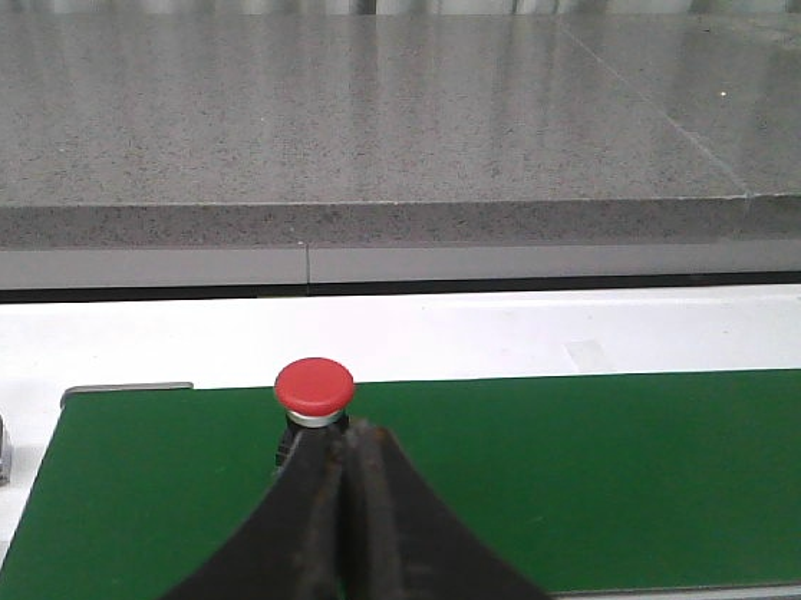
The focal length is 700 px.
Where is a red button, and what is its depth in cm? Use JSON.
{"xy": [315, 386], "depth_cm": 30.7}
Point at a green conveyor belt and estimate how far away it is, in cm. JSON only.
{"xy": [659, 480], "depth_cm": 38.0}
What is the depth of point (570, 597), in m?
0.326
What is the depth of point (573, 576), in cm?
33.3
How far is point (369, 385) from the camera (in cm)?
44.0
